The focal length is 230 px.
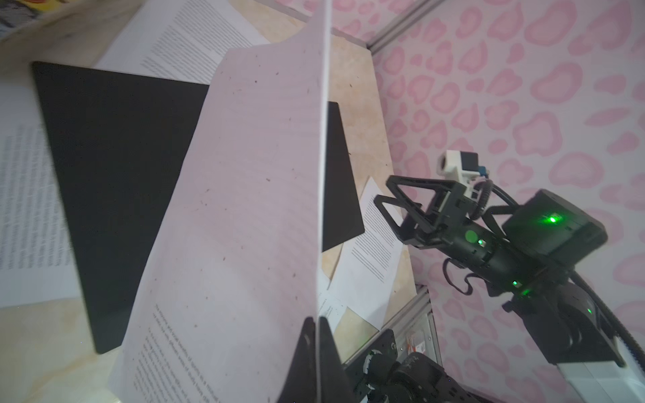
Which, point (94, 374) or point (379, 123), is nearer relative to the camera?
point (94, 374)

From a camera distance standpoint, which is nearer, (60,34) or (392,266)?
(60,34)

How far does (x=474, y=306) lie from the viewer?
0.634 metres

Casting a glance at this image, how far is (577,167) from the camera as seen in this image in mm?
457

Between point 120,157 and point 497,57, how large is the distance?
0.747 meters

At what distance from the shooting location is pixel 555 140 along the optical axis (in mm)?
472

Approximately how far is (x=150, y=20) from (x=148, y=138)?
16.4 centimetres

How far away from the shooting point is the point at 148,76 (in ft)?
1.023

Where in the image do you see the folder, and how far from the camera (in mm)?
[115, 175], 276 mm

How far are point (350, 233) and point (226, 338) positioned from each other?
421 mm

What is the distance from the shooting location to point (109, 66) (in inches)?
11.26

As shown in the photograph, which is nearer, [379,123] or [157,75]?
[157,75]

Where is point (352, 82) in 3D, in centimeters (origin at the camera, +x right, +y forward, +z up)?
(10.0, 60.5, 29.9)

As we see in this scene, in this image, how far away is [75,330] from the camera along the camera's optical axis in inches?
9.50

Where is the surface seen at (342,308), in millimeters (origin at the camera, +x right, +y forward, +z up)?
(58, 482, -213)

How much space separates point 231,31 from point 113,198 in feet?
1.057

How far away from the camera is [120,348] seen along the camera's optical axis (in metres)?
0.261

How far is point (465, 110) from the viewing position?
579 millimetres
